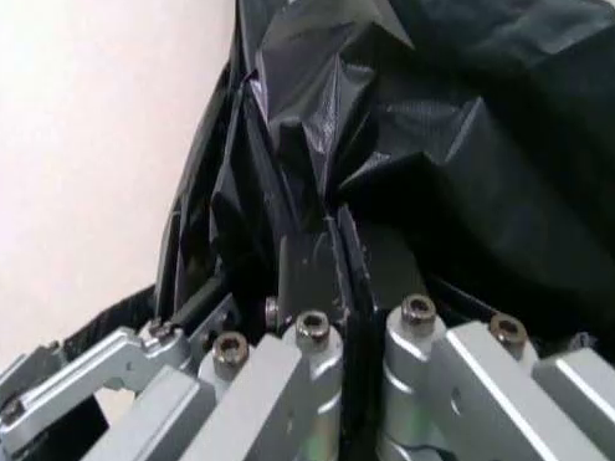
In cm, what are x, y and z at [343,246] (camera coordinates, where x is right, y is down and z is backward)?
(1.0, 0.3, -11.9)

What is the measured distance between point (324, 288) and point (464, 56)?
0.161m

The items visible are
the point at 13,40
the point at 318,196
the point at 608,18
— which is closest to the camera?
the point at 318,196

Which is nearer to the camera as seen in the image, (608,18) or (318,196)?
(318,196)

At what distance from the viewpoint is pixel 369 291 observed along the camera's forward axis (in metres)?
0.099

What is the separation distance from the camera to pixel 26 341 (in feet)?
1.528

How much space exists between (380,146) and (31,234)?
1.401ft

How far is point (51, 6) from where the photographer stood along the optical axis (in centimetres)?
32.8

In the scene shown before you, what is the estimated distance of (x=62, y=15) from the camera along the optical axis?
0.327 metres

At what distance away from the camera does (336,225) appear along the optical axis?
0.410ft

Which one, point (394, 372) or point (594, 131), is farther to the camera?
point (594, 131)

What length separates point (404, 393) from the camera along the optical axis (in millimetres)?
90

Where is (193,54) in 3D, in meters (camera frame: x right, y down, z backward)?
(-0.089, -0.102, -0.301)

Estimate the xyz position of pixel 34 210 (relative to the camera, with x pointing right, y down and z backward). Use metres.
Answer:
(-0.286, -0.016, -0.401)

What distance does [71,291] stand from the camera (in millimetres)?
417

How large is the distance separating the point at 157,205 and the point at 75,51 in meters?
0.122

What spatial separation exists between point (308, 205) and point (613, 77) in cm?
17.4

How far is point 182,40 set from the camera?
0.985 feet

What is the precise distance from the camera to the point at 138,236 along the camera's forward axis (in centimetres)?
36.7

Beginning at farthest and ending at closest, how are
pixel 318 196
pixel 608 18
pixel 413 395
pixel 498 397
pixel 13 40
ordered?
pixel 13 40
pixel 608 18
pixel 318 196
pixel 413 395
pixel 498 397

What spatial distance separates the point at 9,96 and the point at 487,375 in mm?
454

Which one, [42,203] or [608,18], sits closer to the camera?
[608,18]

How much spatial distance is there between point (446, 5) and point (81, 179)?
334mm
